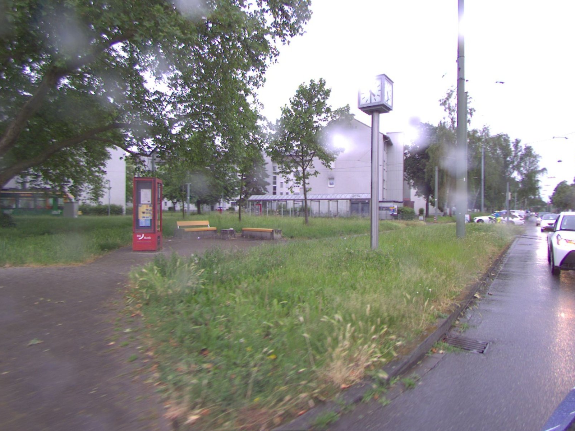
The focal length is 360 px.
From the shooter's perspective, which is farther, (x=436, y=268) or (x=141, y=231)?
(x=141, y=231)

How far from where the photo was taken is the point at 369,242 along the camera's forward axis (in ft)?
34.5

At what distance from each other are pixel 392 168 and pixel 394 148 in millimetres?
3092

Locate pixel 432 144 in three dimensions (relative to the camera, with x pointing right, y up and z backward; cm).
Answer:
(1789, 848, -4341)

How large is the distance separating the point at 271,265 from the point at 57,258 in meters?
5.35

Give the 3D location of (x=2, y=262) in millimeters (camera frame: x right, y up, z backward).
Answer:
(-6623, -1047, -8546)

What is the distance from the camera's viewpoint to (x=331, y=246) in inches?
377

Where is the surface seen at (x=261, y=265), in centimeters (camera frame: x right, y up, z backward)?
(-54, -99, -744)

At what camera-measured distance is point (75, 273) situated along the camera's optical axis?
7.52 m

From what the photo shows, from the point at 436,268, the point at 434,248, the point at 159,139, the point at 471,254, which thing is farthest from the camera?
the point at 159,139

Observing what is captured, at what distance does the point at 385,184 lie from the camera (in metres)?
52.3

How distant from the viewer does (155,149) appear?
1728 centimetres

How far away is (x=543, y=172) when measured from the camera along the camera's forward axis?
73.4m

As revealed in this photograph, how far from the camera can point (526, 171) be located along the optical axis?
6783 centimetres

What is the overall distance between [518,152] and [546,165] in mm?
12600

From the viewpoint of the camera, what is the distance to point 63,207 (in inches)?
1393

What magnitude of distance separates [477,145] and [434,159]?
36.9 feet

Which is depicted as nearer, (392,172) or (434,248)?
(434,248)

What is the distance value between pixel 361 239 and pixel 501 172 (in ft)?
222

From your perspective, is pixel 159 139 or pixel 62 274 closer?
pixel 62 274

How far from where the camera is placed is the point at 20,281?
22.5 ft

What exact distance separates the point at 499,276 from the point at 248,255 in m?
5.81

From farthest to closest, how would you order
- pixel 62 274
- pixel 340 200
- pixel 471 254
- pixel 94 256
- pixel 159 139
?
pixel 340 200 > pixel 159 139 > pixel 94 256 > pixel 471 254 > pixel 62 274
